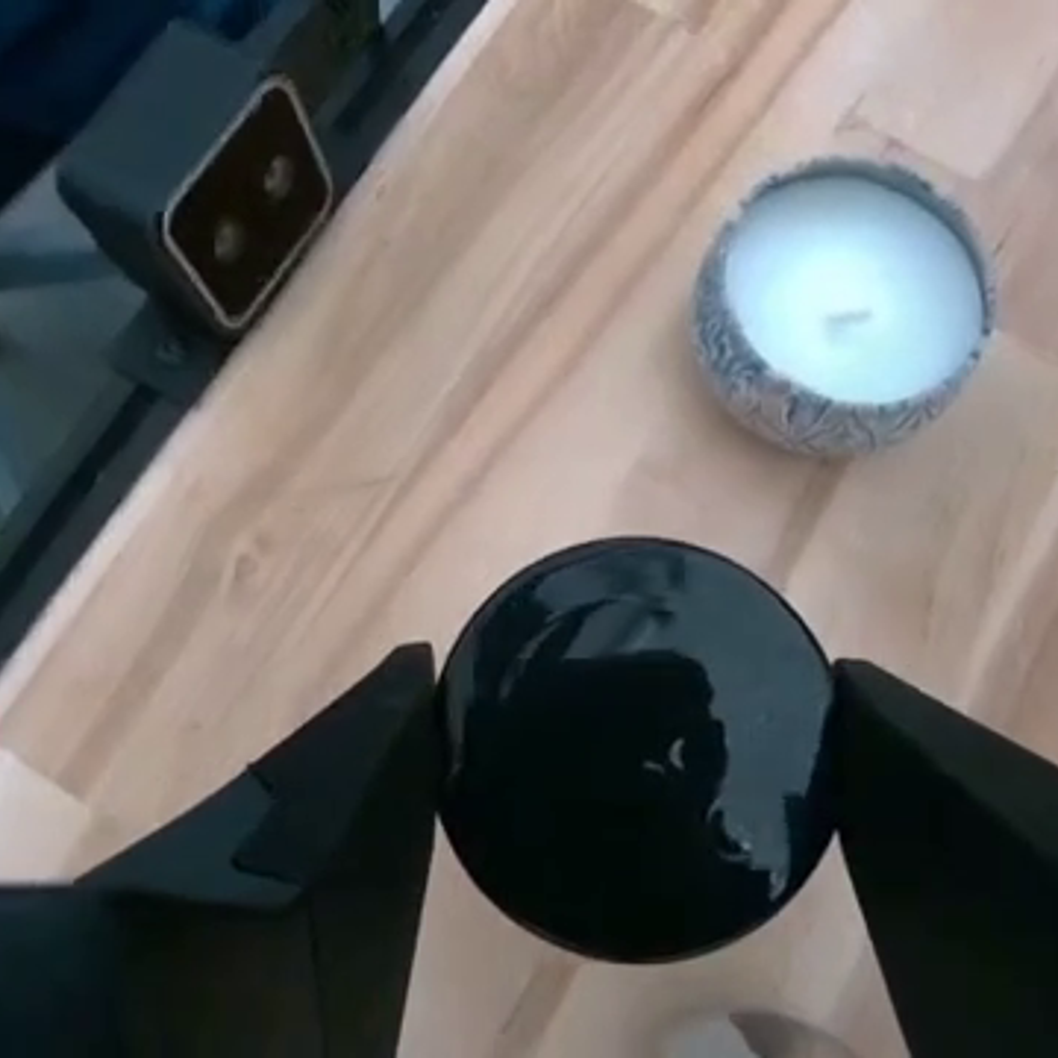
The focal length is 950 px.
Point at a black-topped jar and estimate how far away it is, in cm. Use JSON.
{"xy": [639, 671], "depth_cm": 9.9}
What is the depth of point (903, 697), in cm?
9.3
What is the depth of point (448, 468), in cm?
22.3
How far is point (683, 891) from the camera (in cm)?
9.5
